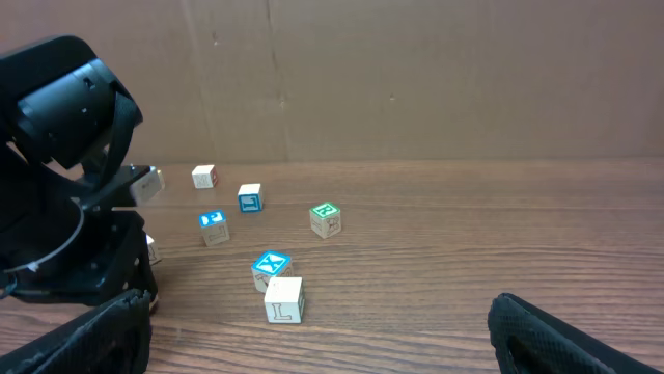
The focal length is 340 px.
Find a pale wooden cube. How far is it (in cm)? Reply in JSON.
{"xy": [284, 295], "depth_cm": 29.9}
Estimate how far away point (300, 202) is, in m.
0.506
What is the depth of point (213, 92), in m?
0.607
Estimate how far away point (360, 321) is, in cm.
30.3
